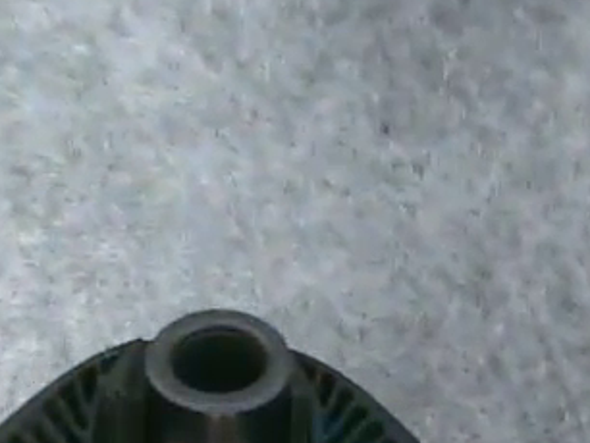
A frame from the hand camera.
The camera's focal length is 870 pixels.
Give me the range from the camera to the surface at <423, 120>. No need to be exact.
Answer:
0.22 metres
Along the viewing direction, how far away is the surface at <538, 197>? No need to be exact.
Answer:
0.22 metres
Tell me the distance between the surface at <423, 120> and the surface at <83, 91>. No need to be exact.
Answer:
0.09 metres
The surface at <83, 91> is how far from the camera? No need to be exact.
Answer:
0.22 metres
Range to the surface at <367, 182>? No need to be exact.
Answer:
0.23 metres
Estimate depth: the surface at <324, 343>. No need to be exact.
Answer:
0.23 metres
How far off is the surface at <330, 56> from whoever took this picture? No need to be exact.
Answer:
0.22 metres
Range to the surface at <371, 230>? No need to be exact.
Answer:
0.23 metres
